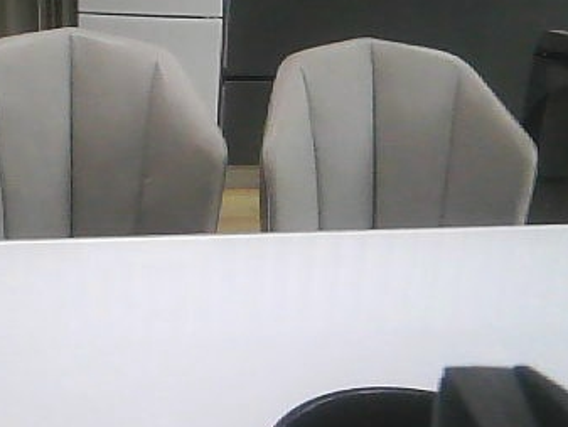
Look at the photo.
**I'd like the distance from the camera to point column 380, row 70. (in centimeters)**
153.7cm

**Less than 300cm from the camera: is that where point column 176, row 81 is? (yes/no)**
Yes

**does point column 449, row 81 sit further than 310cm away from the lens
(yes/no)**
No

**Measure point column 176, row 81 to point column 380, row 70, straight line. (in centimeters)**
38.4cm

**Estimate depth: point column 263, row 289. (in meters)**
0.847m

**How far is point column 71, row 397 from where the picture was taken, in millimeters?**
625mm

